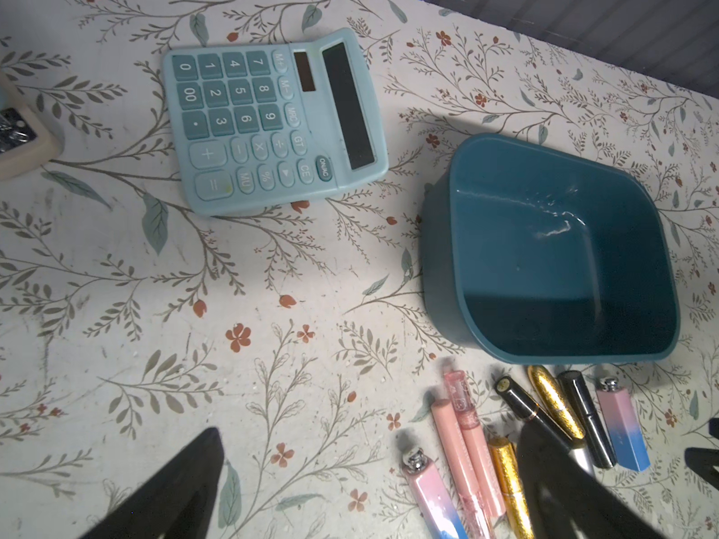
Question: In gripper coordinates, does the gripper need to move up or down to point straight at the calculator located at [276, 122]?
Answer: up

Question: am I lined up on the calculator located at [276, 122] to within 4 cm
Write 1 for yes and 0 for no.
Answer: 0

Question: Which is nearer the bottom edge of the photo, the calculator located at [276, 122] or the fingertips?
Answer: the fingertips

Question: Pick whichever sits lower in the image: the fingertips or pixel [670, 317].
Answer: the fingertips

